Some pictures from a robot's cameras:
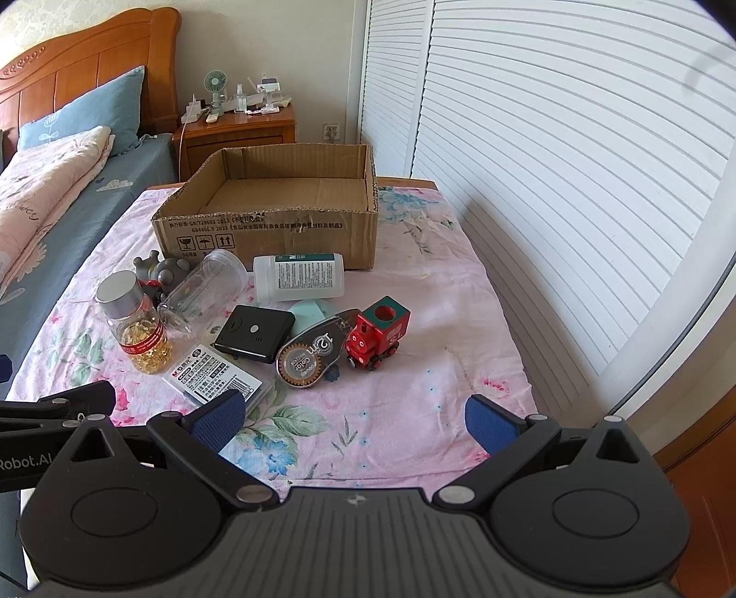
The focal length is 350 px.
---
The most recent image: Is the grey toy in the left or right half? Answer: left
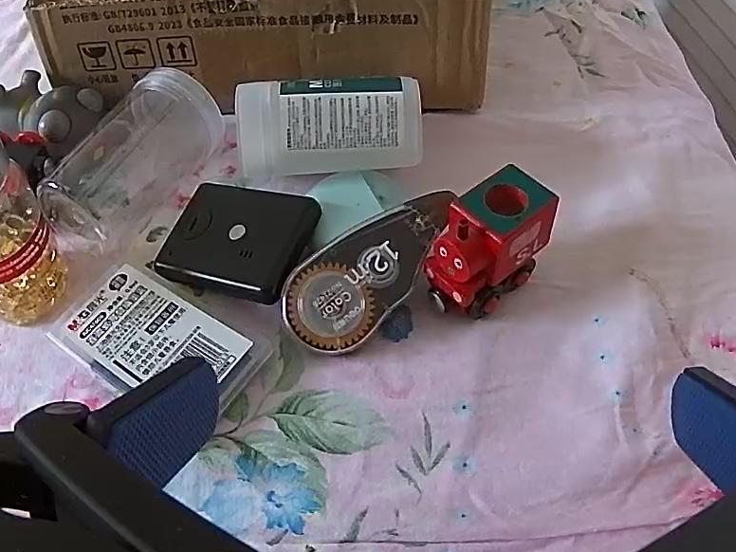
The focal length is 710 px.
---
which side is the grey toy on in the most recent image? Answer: left
